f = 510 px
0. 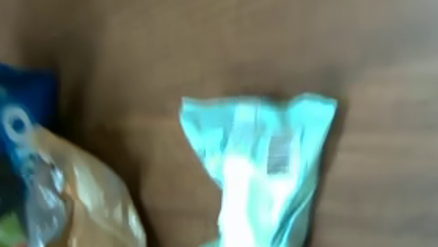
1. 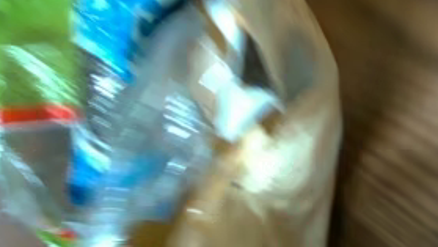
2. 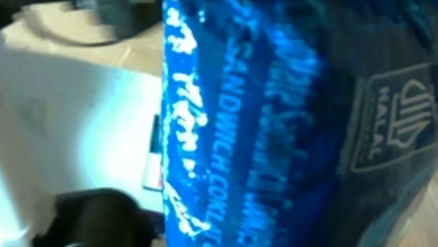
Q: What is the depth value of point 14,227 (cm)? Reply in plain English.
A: In this image, the depth of point 14,227 is roughly 41.1 centimeters.
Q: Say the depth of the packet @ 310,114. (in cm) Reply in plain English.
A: Along the camera's viewing axis, the packet @ 310,114 is 5.6 centimeters out.
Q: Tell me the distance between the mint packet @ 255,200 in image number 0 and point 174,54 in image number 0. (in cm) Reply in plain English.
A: The 3D distance between the mint packet @ 255,200 in image number 0 and point 174,54 in image number 0 comes to 11.5 centimeters.
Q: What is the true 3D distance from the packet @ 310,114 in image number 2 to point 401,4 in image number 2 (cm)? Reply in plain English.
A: A straight line from the packet @ 310,114 in image number 2 to point 401,4 in image number 2 would be 2.0 centimeters long.
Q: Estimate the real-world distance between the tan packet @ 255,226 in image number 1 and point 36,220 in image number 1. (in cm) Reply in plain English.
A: The Euclidean distance from the tan packet @ 255,226 in image number 1 to point 36,220 in image number 1 measures 15.7 centimeters.
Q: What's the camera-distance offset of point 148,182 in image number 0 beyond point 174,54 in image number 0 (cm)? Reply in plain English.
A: The additional distance from the camera to point 148,182 in image number 0, beyond point 174,54 in image number 0, is 5.5 centimeters.
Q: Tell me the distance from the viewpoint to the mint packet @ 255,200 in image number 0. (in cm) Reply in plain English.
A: The mint packet @ 255,200 in image number 0 is at a depth of 27.2 centimeters.
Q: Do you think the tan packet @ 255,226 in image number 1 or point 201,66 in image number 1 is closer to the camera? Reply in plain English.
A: From the camera's viewpoint, the closer of the tan packet @ 255,226 in image number 1 and point 201,66 in image number 1 is point 201,66 in image number 1.
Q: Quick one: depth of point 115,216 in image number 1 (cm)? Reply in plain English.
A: The depth at point 115,216 in image number 1 is 13.6 centimeters.
